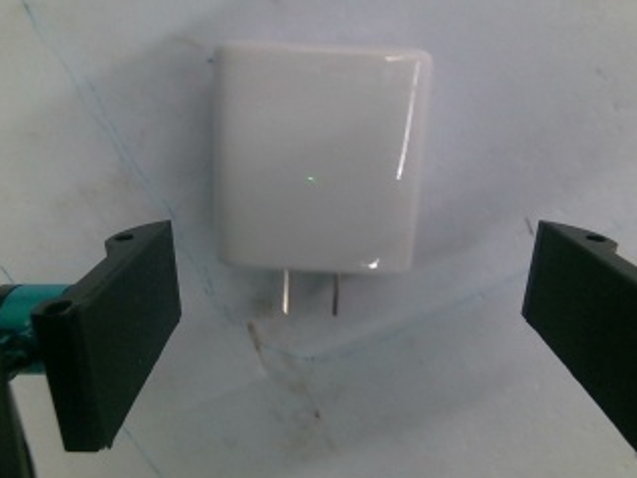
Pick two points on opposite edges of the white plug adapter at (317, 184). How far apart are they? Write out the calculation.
Real span ≈ 4.7 cm
Edge pixels: (314, 270), (324, 46)
Span in the image = √((324 − 314)² + (270 − 46)²) = 224 px
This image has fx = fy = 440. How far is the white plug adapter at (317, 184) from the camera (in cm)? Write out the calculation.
Depth = focal length × real span ÷ span in the image = 440 × 4.7 ÷ 224 = 9.2 cm
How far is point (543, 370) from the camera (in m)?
0.131
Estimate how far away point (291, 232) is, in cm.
9.7
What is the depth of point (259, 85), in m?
0.090
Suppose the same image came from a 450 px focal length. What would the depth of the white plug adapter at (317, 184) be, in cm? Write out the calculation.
Depth = focal length × real span ÷ span in the image = 450 × 4.7 ÷ 224 = 9.4 cm
